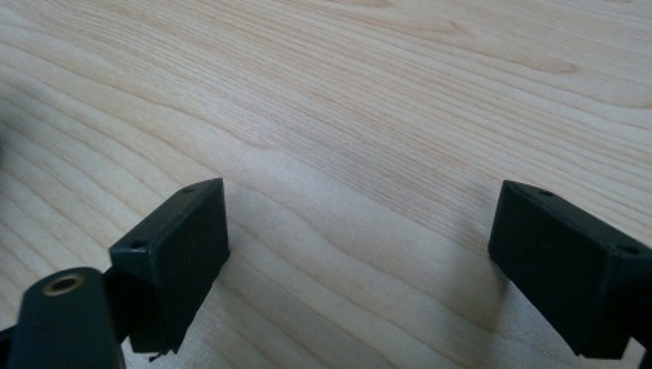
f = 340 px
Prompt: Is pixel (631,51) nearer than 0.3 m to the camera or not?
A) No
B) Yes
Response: B

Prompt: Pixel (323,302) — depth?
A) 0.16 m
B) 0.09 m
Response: B

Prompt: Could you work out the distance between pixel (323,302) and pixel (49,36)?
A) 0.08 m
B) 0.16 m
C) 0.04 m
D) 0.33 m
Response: B

